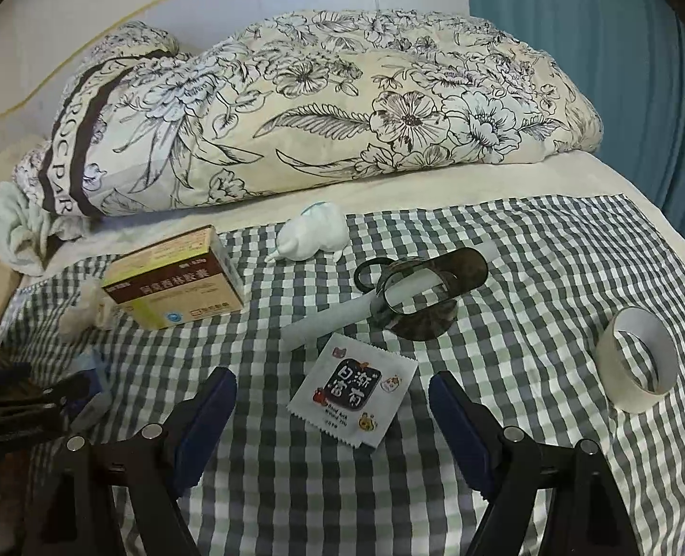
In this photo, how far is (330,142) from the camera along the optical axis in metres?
0.318

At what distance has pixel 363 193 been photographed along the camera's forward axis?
1.130ft

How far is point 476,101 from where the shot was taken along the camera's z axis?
1.059 feet

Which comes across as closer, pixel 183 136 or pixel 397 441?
pixel 397 441

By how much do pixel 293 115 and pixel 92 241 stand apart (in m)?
0.431

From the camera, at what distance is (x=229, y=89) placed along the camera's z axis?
0.298 meters

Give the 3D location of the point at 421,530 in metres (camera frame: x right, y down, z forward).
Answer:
(0.043, 0.131, 0.108)

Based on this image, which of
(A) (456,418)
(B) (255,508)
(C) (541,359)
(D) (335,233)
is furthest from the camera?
(D) (335,233)

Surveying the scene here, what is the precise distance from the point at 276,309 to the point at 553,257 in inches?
10.00

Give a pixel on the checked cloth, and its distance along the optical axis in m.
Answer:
(549, 259), 0.223 m

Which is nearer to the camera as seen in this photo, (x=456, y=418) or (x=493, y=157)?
(x=456, y=418)

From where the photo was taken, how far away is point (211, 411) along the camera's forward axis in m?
0.084

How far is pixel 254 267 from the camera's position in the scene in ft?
0.881

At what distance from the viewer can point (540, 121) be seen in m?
0.344

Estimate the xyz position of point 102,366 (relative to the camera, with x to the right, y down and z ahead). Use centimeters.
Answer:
(-21.9, 7.8, 19.4)

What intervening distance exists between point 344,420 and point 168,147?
348 mm

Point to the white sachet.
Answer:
(353, 391)

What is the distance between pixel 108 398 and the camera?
0.552 feet

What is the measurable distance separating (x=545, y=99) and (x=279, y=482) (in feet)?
2.026
